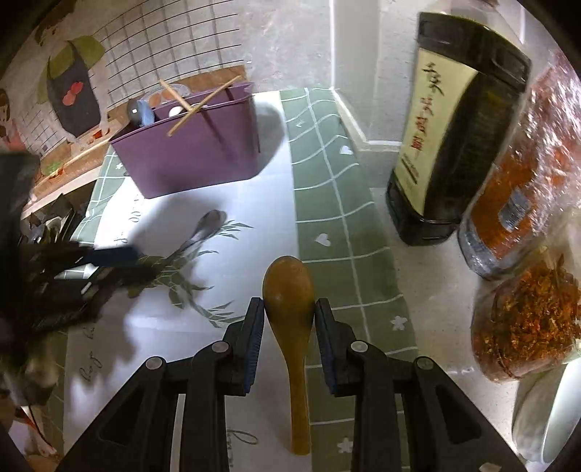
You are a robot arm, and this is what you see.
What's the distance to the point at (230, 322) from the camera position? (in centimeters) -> 17.2
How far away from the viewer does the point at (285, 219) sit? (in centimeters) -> 22.8
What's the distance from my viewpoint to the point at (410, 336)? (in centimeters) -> 14.0
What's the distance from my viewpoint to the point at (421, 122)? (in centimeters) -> 13.0
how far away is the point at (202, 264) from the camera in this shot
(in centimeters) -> 20.5
